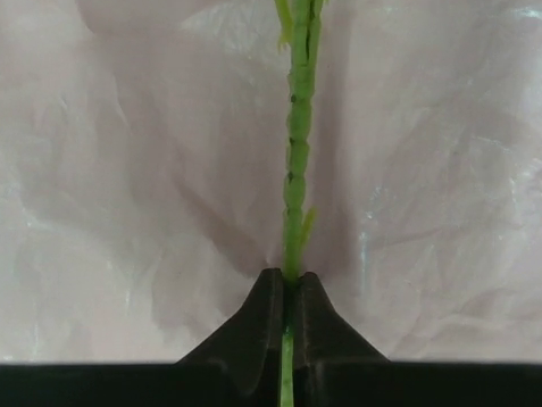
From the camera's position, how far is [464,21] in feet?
0.391

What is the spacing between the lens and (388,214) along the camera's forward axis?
5.27 inches

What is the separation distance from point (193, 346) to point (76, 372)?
12.2 centimetres

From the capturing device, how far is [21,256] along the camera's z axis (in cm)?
14.1

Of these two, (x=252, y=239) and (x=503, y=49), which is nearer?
(x=503, y=49)

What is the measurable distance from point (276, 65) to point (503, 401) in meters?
0.110

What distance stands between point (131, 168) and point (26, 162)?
0.027 metres

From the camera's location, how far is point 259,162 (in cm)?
13.4

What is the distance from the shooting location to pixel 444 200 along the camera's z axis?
0.429 feet

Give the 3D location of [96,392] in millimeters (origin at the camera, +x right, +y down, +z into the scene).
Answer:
(-12, 13, 33)

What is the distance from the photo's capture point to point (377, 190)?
133 millimetres

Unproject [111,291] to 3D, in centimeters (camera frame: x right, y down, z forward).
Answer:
(-4.6, 2.6, 14.5)

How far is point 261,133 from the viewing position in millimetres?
132

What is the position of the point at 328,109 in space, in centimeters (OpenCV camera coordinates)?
(1.5, -2.4, 12.9)

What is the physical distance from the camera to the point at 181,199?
0.447ft

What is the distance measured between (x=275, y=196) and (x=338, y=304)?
0.122 ft

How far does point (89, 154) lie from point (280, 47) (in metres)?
0.057

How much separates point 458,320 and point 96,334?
0.357 feet

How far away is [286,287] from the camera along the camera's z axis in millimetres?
134

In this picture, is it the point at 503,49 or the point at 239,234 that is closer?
the point at 503,49
